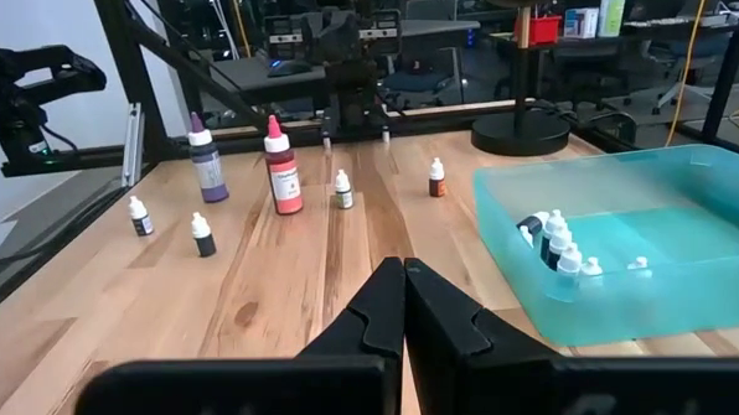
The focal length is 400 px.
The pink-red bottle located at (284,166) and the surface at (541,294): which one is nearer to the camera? surface at (541,294)
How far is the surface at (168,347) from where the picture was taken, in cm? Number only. 31.6
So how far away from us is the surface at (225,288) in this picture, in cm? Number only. 37.9
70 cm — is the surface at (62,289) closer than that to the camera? Yes
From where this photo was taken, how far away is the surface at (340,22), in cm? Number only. 50.6
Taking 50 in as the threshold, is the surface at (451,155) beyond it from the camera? No
